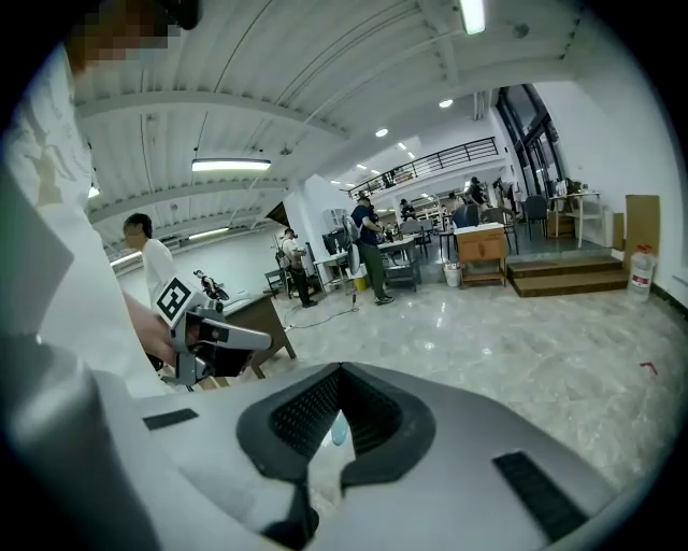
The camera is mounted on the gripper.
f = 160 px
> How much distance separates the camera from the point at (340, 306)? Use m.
I'd say 2.60 m.
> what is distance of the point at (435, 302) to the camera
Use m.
About 1.78 m.
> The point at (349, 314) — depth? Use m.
The camera is 2.22 m from the point at (349, 314).
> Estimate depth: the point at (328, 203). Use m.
About 4.26 m.
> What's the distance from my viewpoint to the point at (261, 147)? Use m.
Somewhere near 1.96 m.
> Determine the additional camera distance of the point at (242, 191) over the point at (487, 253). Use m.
By about 1.29 m.
